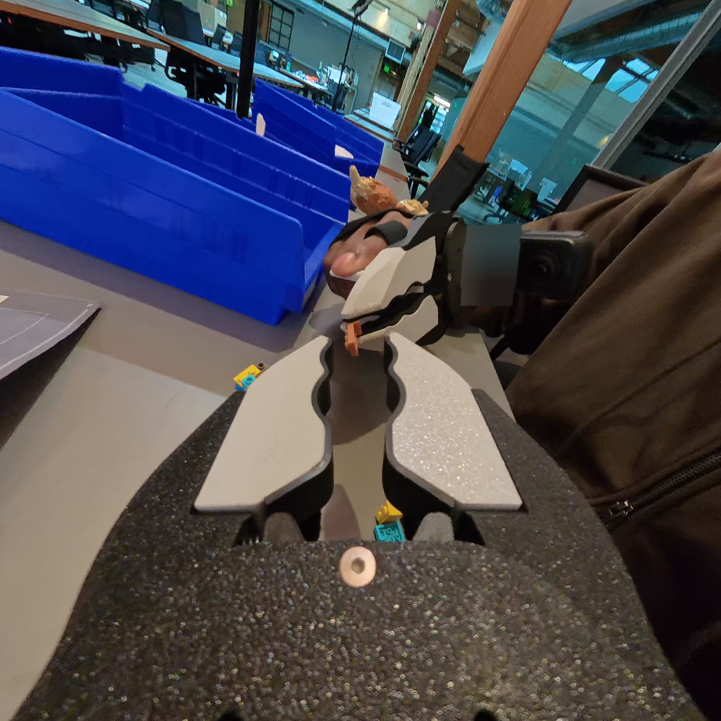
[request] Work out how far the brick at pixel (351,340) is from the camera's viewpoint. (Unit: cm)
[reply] 15.5 cm
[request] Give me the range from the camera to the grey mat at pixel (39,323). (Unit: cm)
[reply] 18.5 cm
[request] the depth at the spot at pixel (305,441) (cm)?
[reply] 7.7 cm
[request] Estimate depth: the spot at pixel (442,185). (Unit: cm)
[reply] 107.8 cm
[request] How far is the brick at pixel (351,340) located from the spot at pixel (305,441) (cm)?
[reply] 8.5 cm
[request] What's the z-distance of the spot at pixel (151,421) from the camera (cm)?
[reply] 17.8 cm
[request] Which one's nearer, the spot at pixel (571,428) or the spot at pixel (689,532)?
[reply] The spot at pixel (689,532)
